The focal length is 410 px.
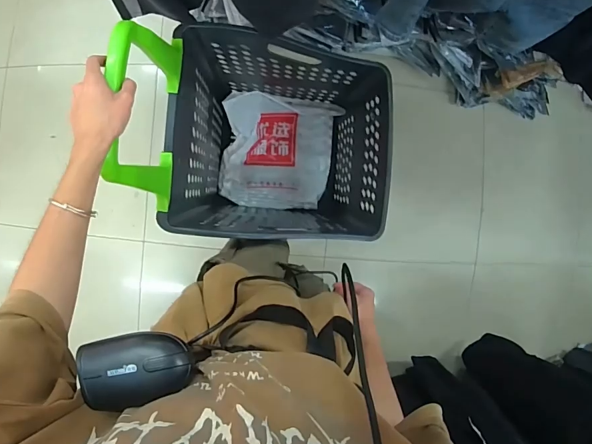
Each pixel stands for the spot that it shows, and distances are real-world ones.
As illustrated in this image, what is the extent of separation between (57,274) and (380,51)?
3.556 ft

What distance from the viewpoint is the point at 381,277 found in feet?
4.16

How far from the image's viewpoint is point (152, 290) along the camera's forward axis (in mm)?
1214

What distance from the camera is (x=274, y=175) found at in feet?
3.76

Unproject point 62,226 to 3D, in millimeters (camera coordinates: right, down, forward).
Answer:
(-222, 6, 349)

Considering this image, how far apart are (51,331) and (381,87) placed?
0.73 metres

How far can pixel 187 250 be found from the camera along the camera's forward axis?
4.196 feet

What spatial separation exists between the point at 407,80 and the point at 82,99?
1020mm

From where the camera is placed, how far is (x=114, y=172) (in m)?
0.47

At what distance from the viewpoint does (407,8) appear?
60.4 cm

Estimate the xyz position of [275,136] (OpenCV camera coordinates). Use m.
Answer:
(-0.053, -0.235, 1.121)

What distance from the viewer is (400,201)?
1.23m

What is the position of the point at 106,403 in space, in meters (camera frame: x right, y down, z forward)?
(-0.146, 0.154, 0.290)

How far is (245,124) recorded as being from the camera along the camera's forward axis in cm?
103.0

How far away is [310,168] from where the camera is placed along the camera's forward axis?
1.14 m
